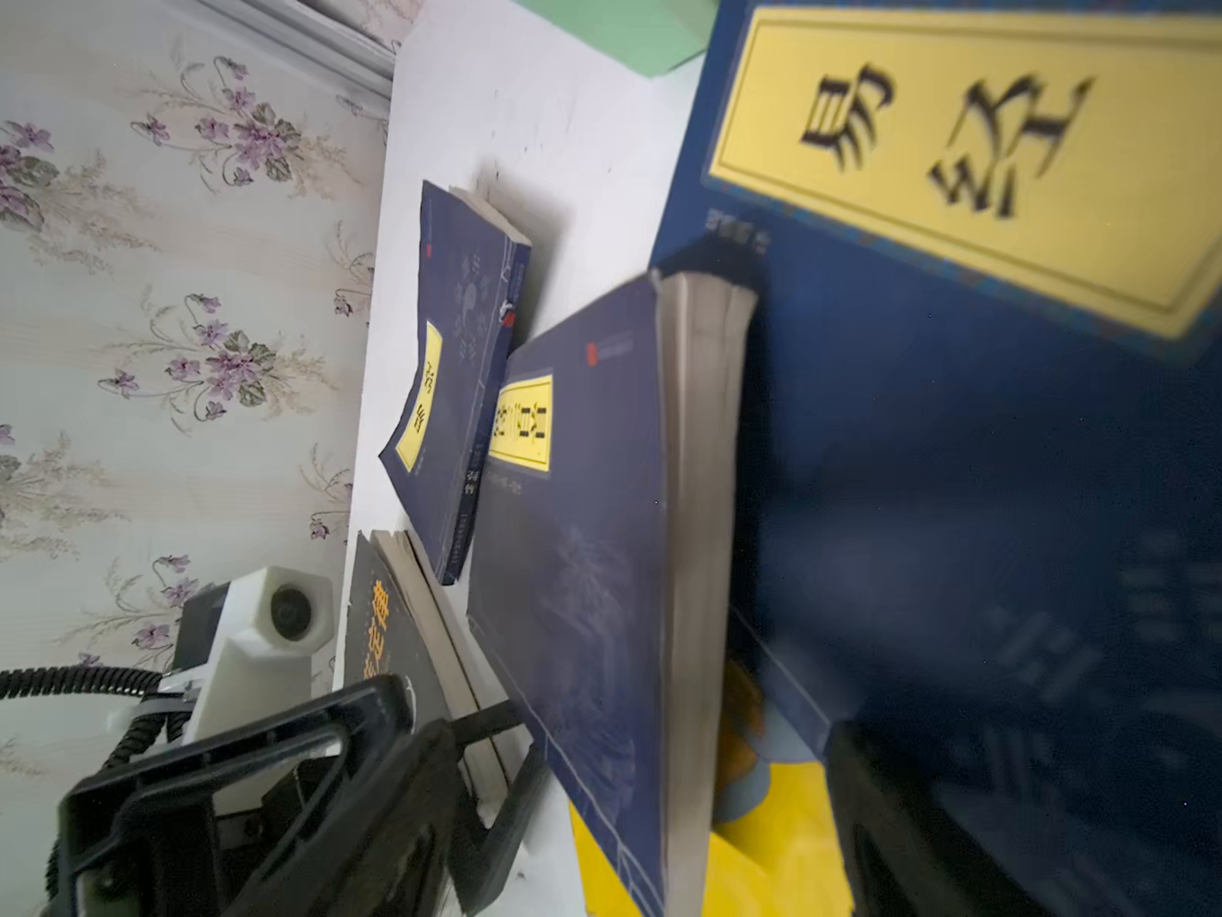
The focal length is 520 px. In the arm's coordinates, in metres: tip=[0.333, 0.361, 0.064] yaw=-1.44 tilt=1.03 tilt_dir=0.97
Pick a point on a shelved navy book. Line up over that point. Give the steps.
Shelved navy book: at (1036, 218)
Going straight down, the gripper lands at: (689, 728)
Offset right in the image ≈ 0.062 m
Offset up in the image ≈ 0.078 m
Image right, in the arm's axes = (cos(yaw), sin(yaw)) = (cos(-1.44), sin(-1.44)) = (0.130, -0.991)
Image up, in the arm's axes = (-sin(yaw), cos(yaw)) = (0.991, 0.130)
Move = offset right × image right + offset up × image up = 0.062 × (0.130, -0.991) + 0.078 × (0.991, 0.130) = (0.085, -0.051) m
New position = tip + move = (0.333, 0.361) + (0.085, -0.051) = (0.418, 0.310) m
Length of the move = √(0.085² + (-0.051)²) = 0.099 m
Lined up to begin with (within 0.02 m)? 0.099 ≥ 0.02, so no
